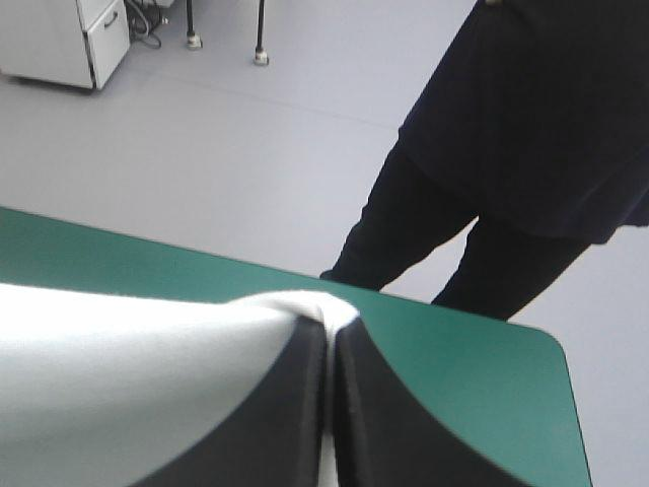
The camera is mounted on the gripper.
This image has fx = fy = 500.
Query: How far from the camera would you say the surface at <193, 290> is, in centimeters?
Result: 61.4 centimeters.
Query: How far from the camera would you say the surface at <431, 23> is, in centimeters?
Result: 326.0 centimeters.
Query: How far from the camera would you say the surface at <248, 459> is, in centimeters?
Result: 6.4 centimeters.
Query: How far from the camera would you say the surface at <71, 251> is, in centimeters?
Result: 62.6 centimeters.
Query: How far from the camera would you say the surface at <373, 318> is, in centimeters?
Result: 64.2 centimeters.
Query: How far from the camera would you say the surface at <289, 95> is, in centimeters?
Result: 240.0 centimeters.
